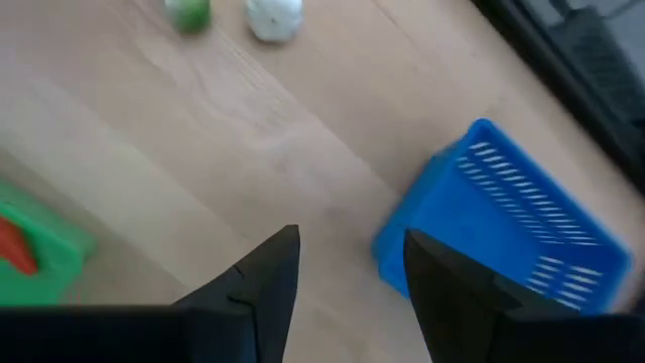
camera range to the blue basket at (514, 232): 26 cm
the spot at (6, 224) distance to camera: 18 cm
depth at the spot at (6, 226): 18 cm
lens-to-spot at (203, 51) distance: 21 cm
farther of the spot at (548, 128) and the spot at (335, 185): The spot at (548, 128)
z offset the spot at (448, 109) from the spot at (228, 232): 4 cm
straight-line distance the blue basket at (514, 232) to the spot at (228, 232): 22 cm
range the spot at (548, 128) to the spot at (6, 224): 38 cm
